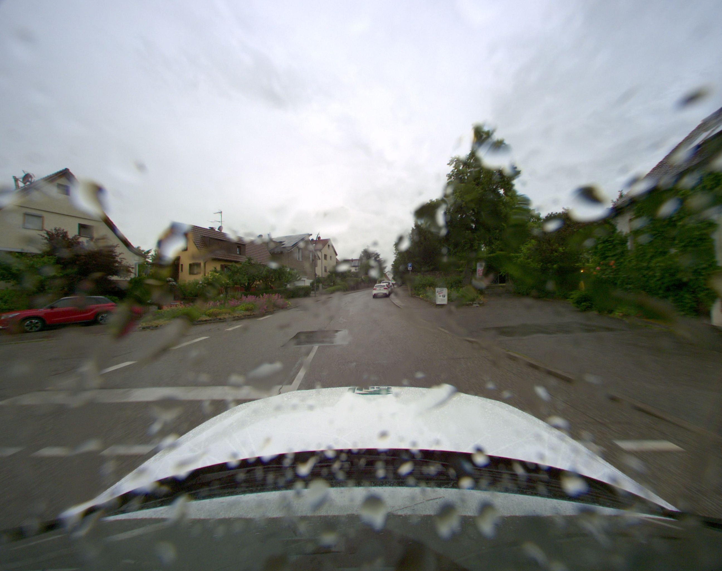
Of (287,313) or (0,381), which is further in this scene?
(287,313)

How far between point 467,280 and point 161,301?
2358cm

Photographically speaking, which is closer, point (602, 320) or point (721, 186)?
point (721, 186)

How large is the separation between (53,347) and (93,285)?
10150mm

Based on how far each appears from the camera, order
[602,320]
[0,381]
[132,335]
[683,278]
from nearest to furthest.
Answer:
1. [0,381]
2. [683,278]
3. [602,320]
4. [132,335]

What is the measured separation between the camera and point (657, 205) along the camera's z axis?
840 centimetres

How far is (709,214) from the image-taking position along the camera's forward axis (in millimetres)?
6910

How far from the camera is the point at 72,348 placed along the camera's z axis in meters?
8.03

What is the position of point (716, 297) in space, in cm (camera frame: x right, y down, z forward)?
(897, 34, 692)

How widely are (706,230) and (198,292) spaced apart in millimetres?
28517

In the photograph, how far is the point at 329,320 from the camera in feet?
39.1

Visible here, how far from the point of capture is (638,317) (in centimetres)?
819

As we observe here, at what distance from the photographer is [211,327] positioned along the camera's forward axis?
37.0 ft

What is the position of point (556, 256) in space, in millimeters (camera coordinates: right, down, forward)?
(11647, -1641, 16477)

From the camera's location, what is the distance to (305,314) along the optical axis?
14.7 meters

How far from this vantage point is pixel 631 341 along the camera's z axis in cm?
599

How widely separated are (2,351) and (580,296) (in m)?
20.1

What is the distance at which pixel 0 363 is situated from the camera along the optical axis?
659cm

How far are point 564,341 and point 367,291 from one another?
23.0 metres

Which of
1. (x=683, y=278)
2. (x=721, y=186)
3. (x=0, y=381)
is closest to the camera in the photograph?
(x=0, y=381)

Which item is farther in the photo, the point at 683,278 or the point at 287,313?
the point at 287,313

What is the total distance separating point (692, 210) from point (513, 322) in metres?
5.24

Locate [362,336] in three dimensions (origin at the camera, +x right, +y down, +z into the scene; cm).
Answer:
(-11, 155, 810)
